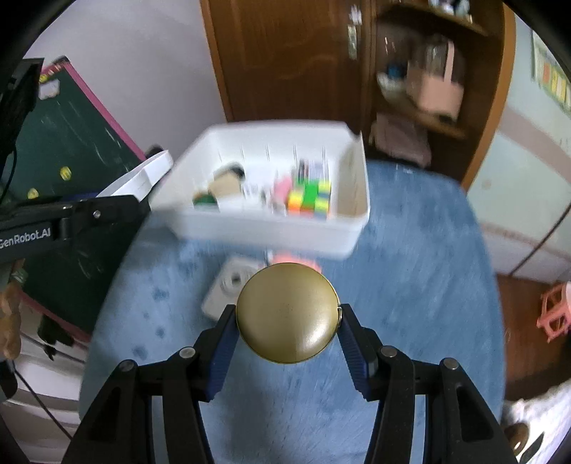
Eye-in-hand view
Tell me the depth offset from the round gold compact @ column 287, row 314 to the blue table @ column 410, row 285. Use millimetres. No need to be exact. Spell it out.
Answer: One hundred sixty millimetres.
distance the round gold compact @ column 287, row 314 and the white camera-like box @ column 228, row 289
Use millimetres. No need to be exact. Spell it out.
Answer: One hundred seventy-four millimetres.
Would you say the spot at column 312, row 417 is behind the white camera-like box @ column 228, row 289, depth-wise, from the camera's view?
Answer: No.
Which is closest to the camera between the spot at column 400, row 132 and the spot at column 329, row 331?
Answer: The spot at column 329, row 331.
How long would a straight line from the spot at column 399, row 135 to the blue table @ column 410, row 285 be in millimetres? No need to be exact. Spell it out.
Answer: Eight hundred seventy-seven millimetres.
